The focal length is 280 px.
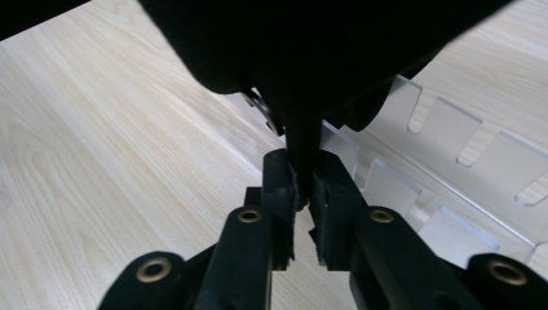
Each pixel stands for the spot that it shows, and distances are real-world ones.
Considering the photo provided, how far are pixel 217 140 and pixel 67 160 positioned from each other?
0.132 meters

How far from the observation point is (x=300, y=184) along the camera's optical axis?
0.095 m

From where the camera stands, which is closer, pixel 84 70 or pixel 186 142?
pixel 186 142

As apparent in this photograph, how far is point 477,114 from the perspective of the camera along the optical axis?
0.255 m

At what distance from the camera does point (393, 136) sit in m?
0.228

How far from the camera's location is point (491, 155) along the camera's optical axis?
177 millimetres

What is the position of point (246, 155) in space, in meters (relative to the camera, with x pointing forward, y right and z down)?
(0.240, -0.023, 0.001)

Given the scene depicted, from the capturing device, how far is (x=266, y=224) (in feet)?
0.232

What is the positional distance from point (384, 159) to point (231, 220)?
0.188 m

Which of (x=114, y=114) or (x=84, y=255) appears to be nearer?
(x=84, y=255)

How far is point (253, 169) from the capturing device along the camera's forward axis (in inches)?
9.12

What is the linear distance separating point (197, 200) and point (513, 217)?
9.13 inches

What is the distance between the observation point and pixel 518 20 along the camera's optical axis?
327mm

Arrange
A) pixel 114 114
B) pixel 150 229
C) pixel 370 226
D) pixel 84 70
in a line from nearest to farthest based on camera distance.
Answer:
pixel 370 226, pixel 150 229, pixel 114 114, pixel 84 70

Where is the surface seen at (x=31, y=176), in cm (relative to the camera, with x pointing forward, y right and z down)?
(23.7, -20.6, 1.8)

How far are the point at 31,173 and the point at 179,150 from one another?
0.126 meters

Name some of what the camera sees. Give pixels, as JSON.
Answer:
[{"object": "cap", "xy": [310, 52]}]

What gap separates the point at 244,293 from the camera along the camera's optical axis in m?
0.051
